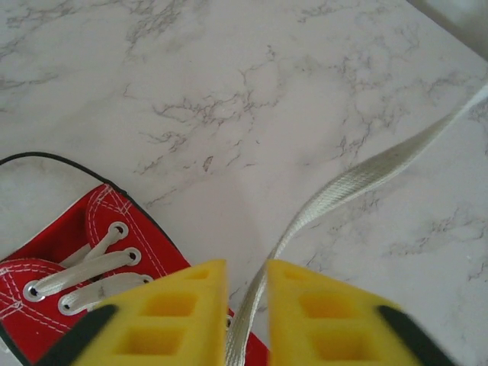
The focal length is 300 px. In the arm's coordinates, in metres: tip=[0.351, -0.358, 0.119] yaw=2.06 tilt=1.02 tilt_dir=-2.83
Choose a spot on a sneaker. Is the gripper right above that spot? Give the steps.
Sneaker: pixel (72, 257)
Going straight down, the gripper lands at: (199, 303)
Error right in the image: about -0.068 m
Error up in the image: about 0.015 m
Image right, in the arm's axes = (cos(yaw), sin(yaw)) = (cos(2.06), sin(2.06)) = (-0.470, 0.883)
Image up, in the arm's axes = (-sin(yaw), cos(yaw)) = (-0.883, -0.470)
Move = error right * image right + error up * image up = -0.068 * (-0.470, 0.883) + 0.015 * (-0.883, -0.470) = (0.019, -0.067) m
Target = tip + move = (0.351, -0.358) + (0.019, -0.067) = (0.370, -0.425) m
Distance to move = sqrt(0.019^2 + (-0.067)^2) = 0.070 m
Lined up (within 0.02 m)? 0.070 >= 0.02, so no
